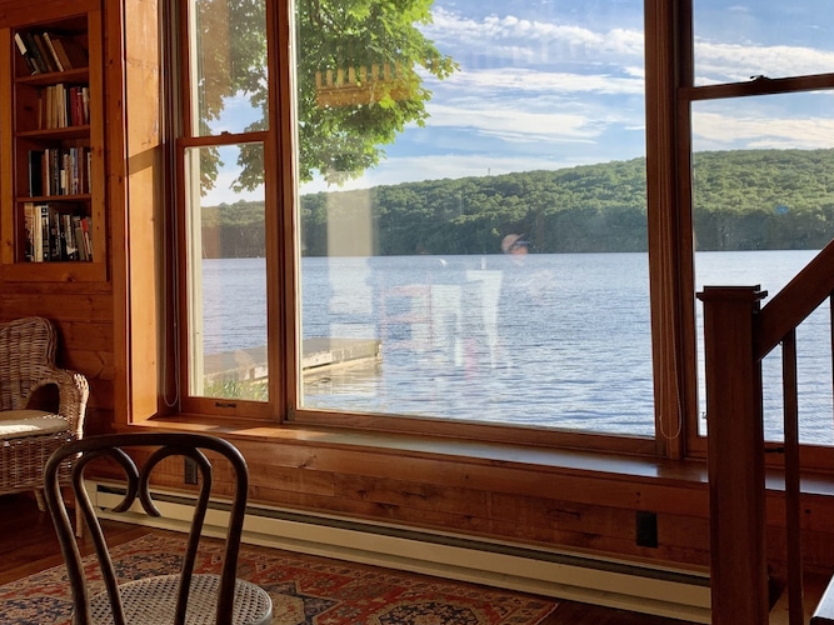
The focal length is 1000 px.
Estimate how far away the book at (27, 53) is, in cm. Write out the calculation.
Edges: (21, 31), (37, 74)
Actual size ≈ 23.0 cm
Size in pixels = √((37 - 21)² + (74 - 31)²) = 46 px
Distance = focal length · actual size / size in pixels = 1000 · 23.0 / 46 = 500.0 cm
